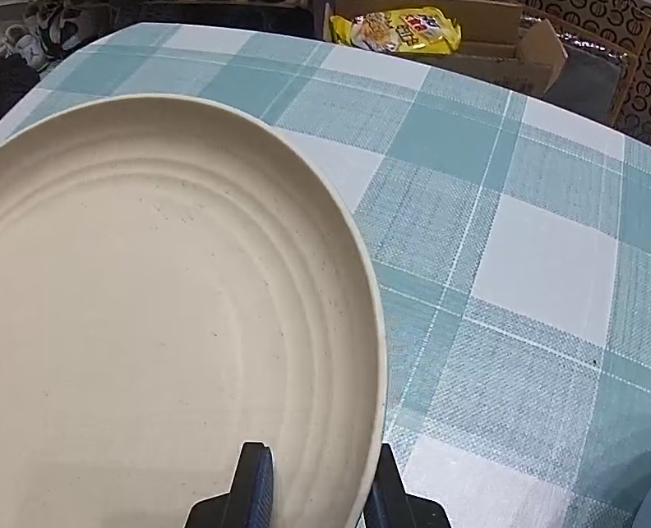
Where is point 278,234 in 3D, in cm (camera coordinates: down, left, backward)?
(-0.9, 1.4, -14.9)

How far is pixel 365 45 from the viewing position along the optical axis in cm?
66.2

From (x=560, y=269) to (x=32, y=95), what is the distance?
0.439 m

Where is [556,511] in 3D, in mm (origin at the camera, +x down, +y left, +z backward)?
(104, -102, -184)

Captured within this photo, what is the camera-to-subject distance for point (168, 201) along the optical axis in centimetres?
16.5

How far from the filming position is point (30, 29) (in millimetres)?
1177

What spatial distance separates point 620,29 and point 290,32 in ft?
2.087

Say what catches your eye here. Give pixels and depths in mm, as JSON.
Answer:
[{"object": "plate", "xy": [143, 343], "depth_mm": 149}]

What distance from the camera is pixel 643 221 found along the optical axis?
270mm

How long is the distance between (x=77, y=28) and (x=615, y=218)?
1374mm

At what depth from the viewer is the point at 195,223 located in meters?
0.160

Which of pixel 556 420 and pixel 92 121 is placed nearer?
pixel 92 121

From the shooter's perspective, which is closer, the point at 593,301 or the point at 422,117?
the point at 593,301

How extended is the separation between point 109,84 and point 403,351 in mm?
323

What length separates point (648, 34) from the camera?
741 mm

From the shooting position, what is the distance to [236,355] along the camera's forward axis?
141mm

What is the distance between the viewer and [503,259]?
25.8 cm

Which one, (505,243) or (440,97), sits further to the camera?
(440,97)
